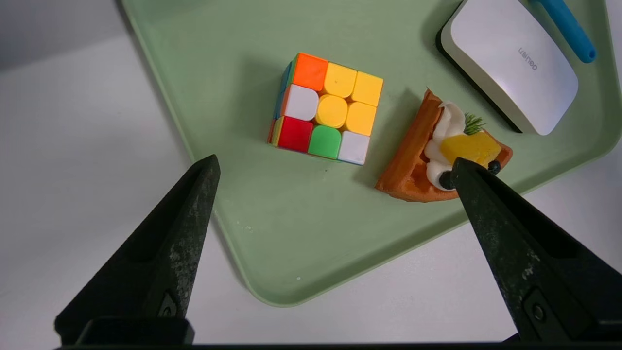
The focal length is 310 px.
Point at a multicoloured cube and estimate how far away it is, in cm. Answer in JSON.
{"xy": [329, 94], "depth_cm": 18.6}
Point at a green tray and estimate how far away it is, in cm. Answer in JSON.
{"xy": [314, 227], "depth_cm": 24.9}
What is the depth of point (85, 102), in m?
0.20
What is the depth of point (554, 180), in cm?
30.3
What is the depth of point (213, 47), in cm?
22.0
